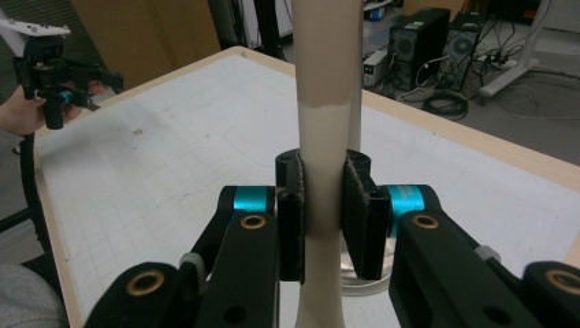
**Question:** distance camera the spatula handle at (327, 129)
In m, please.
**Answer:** Roughly 0.084 metres

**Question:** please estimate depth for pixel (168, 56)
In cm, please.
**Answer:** Roughly 202.0 centimetres

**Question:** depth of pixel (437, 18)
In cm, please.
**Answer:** Roughly 162.1 centimetres

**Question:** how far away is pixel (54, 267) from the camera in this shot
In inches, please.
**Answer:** Roughly 18.2 inches

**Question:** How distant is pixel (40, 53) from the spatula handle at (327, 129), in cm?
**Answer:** Roughly 54.3 centimetres

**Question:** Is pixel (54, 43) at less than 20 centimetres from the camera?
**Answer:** No

